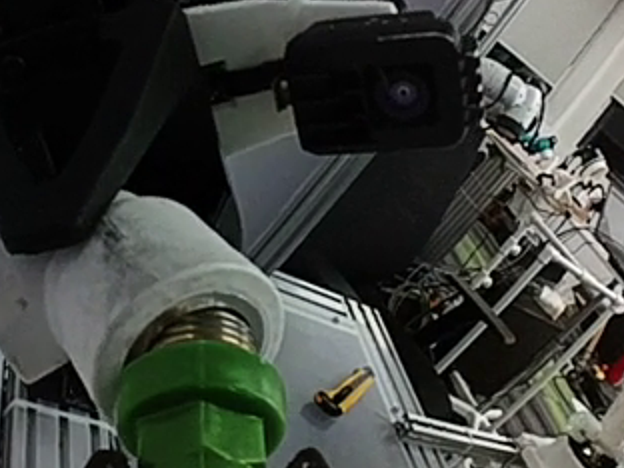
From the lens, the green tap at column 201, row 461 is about 9.0 centimeters away.
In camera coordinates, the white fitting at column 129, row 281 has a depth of 11.1 centimeters.
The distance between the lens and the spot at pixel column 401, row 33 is 17.0 centimeters.
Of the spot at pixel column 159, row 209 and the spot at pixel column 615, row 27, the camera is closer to the spot at pixel column 159, row 209.
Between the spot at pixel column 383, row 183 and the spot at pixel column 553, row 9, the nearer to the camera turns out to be the spot at pixel column 383, row 183.
